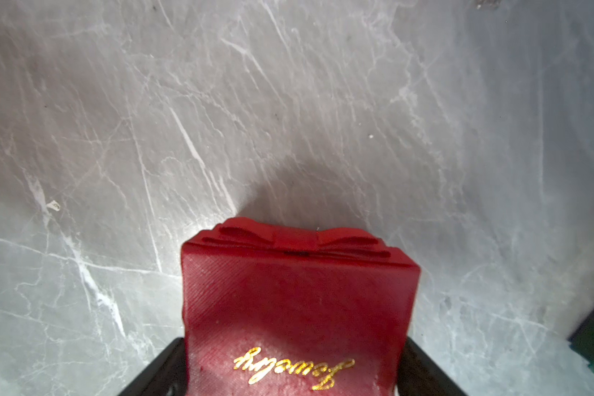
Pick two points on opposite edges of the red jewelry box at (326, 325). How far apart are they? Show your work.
Physical size: about 8.4 cm
Endpoints: (185, 325), (408, 325)
Apparent size = 408 - 185 = 223 px
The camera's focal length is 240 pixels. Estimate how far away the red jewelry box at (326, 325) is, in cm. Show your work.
Distance = focal length * physical size / apparent size = 240 * 8.4 / 223 = 9.0 cm
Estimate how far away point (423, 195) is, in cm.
12.6
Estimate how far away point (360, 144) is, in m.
0.124
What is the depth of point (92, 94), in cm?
12.8
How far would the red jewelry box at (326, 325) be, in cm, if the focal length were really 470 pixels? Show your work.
Distance = focal length * physical size / apparent size = 470 * 8.4 / 223 = 17.7 cm
